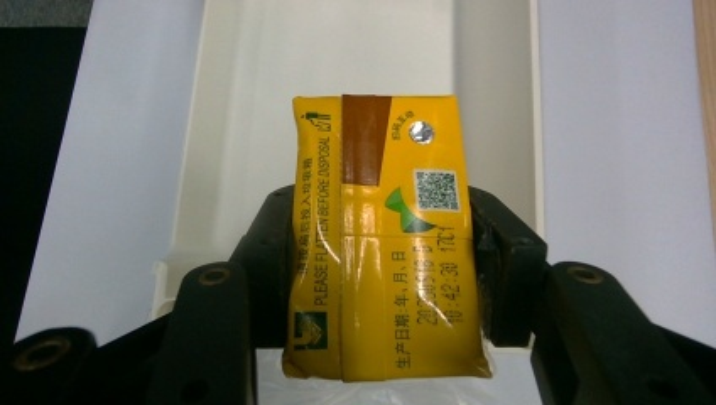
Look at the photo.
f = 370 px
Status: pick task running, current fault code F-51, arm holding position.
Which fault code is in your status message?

F-51

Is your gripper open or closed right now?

It is partly open, with its fingers closed around the sides of a yellow package.

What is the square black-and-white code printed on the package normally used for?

Scanning with a phone or reader

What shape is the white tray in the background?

The white tray is rectangular.

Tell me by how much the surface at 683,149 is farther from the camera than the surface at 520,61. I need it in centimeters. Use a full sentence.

Along the optical axis, the surface at 683,149 is offset behind the surface at 520,61 by 8.9 centimeters.

